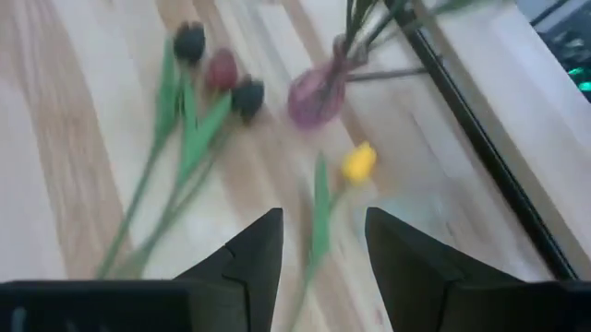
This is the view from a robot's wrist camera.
Taking the desk at x=64, y=166 as the closer one, how much farther is the yellow tulip at x=358, y=161 in mm? Digits only. 88
From where the camera stands, is pixel x=214, y=63 or pixel x=36, y=149 closer? pixel x=36, y=149
Compare the depth of pixel x=422, y=84 and pixel x=0, y=215. Which is farther? pixel x=422, y=84
Does pixel x=429, y=27 fall at a range of less than 200mm from the camera? Write 1 for yes and 0 for no. 0
